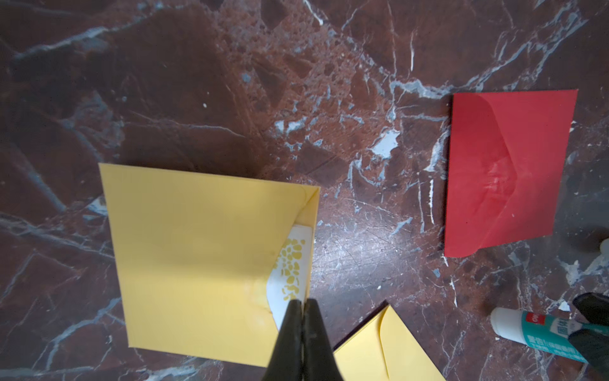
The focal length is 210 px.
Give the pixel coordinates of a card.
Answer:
[289,264]

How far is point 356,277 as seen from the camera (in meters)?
0.157

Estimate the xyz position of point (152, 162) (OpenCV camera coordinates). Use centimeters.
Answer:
(-8.4, -1.4, 11.9)

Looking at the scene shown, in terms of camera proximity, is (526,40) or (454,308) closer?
(526,40)

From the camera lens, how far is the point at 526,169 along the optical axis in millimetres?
166

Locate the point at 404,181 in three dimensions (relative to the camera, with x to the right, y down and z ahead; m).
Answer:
(0.071, -0.006, 0.150)

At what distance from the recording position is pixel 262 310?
0.399 ft

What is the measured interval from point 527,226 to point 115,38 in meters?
0.304

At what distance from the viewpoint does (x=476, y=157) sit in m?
0.142

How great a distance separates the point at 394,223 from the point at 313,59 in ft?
0.381

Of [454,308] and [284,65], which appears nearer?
[284,65]

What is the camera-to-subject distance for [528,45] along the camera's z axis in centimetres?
14.9

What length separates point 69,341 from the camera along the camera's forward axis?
0.419 feet

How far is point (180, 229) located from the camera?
0.110 meters

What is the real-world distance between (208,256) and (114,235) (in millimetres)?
50

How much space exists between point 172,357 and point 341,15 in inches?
8.94

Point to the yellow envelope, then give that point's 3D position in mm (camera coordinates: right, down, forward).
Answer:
(197, 251), at (-56, 31, 113)

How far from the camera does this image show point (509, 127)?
15.5cm
